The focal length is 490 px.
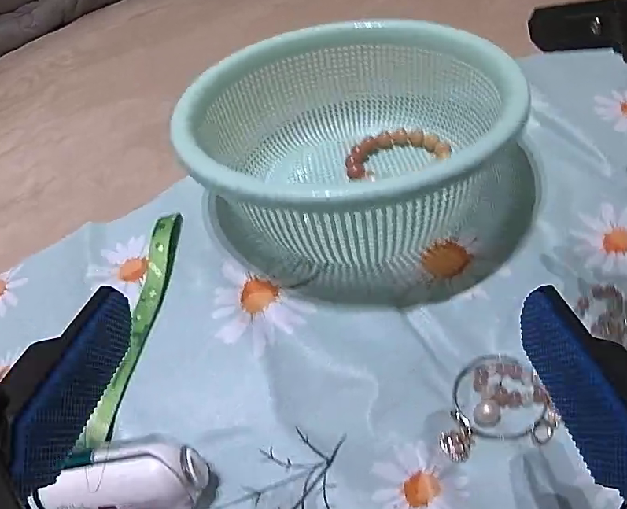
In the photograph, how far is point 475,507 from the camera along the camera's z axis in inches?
6.49

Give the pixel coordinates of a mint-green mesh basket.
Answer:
(514, 103)

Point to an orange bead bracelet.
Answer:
(396, 139)

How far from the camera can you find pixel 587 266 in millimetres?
236

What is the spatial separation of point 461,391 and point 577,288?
0.09m

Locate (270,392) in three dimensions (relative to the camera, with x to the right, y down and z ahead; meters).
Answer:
(-0.021, 0.067, 0.227)

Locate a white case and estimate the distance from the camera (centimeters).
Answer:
[123,485], 17.8 centimeters

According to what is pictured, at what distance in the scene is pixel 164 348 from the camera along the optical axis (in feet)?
0.83

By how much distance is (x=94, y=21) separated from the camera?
95.0cm

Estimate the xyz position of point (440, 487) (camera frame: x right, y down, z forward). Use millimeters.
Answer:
(48, 95, 172)

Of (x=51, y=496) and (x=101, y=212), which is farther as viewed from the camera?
(x=101, y=212)

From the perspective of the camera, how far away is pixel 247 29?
0.61m

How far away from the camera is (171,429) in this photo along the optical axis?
221 millimetres

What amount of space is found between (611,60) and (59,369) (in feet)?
1.48

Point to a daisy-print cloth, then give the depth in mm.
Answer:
[326, 398], 216 mm

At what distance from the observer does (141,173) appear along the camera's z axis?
377 millimetres

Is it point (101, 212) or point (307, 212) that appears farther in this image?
point (101, 212)

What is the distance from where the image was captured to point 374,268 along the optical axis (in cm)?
26.6

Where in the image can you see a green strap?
(143, 319)

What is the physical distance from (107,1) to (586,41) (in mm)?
1284

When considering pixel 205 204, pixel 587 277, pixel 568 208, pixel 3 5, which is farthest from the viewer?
pixel 3 5

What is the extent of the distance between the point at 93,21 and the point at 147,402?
1038 mm
